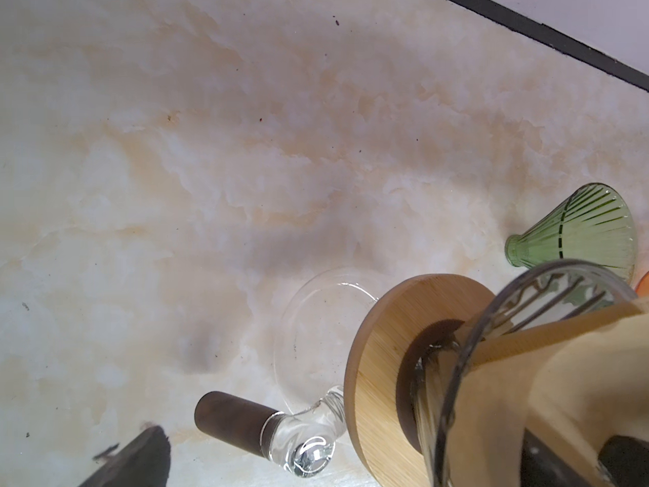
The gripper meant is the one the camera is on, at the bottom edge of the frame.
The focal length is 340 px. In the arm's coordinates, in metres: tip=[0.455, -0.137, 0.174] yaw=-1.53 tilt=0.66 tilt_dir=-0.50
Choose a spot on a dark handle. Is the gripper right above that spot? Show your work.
Dark handle: at (229, 421)
Going straight down, the gripper lands at: (243, 350)
Offset right in the picture ≈ -0.016 m
Offset up in the picture ≈ -0.022 m
Picture right, in the arm's axes = (cos(yaw), sin(yaw)) = (cos(-1.53), sin(-1.53)) = (0.041, -0.999)
Picture up, in the arm's axes = (-sin(yaw), cos(yaw)) = (0.999, 0.041)
Move = offset right × picture right + offset up × picture up = -0.016 × (0.041, -0.999) + (-0.022) × (0.999, 0.041) = (-0.023, 0.015) m
Target = tip + move = (0.455, -0.137) + (-0.023, 0.015) = (0.432, -0.122) m
Length of the move = √((-0.023)² + 0.015²) = 0.027 m
Lined up (within 0.02 m)? 0.027 ≥ 0.02, so no
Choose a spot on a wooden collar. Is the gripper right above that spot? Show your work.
Wooden collar: at (381, 359)
Going straight down, the gripper lands at: (243, 350)
Offset right in the picture ≈ 0.041 m
Offset up in the picture ≈ 0.012 m (measured parallel to the ground, though from here the point appears below the landing spot)
Picture right, in the arm's axes = (cos(yaw), sin(yaw)) = (cos(-1.53), sin(-1.53)) = (0.041, -0.999)
Picture up, in the arm's axes = (-sin(yaw), cos(yaw)) = (0.999, 0.041)
Move = offset right × picture right + offset up × picture up = 0.041 × (0.041, -0.999) + 0.012 × (0.999, 0.041) = (0.014, -0.040) m
Target = tip + move = (0.455, -0.137) + (0.014, -0.040) = (0.469, -0.177) m
Length of the move = √(0.014² + (-0.040)²) = 0.042 m
Lined up (within 0.02 m)? 0.042 ≥ 0.02, so no
